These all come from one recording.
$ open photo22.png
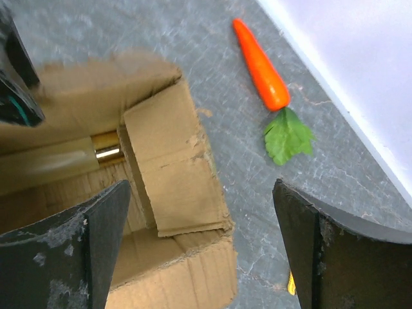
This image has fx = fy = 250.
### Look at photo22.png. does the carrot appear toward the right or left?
Right.

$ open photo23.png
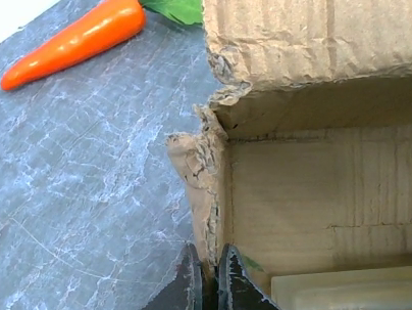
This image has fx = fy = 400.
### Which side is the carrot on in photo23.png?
Left.

